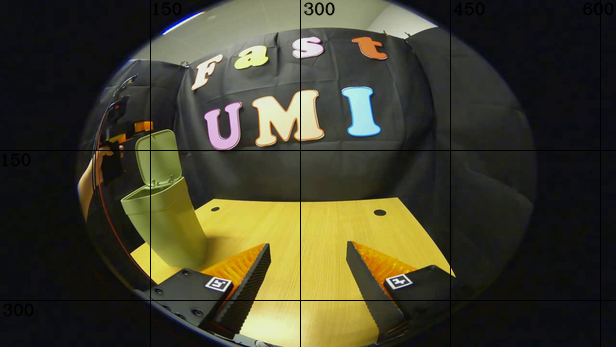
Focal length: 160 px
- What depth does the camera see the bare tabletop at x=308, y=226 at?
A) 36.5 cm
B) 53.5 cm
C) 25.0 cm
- B
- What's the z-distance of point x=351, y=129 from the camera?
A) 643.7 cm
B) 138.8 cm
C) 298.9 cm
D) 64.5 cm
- D
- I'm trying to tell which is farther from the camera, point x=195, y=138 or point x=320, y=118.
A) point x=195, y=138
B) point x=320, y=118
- A
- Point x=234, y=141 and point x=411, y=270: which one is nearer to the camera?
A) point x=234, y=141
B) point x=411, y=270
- B
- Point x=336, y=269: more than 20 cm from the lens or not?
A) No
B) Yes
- B
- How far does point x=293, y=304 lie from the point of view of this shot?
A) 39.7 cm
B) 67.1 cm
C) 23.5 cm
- C
